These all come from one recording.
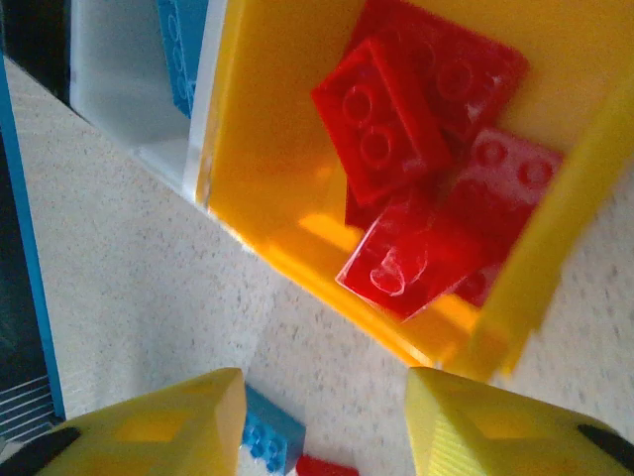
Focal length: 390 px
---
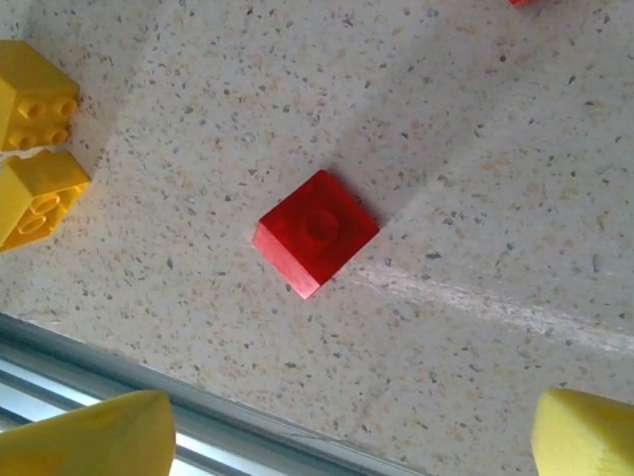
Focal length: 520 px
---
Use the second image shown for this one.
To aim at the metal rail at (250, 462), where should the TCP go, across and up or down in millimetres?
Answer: The offset is 49mm left and 151mm down.
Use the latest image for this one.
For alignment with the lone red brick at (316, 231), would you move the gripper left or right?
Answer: Left, no doubt.
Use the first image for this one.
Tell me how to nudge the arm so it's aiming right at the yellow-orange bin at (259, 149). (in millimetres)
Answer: Shift 27mm left and 35mm up.
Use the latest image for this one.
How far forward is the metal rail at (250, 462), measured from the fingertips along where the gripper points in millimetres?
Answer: The metal rail at (250, 462): 112mm.
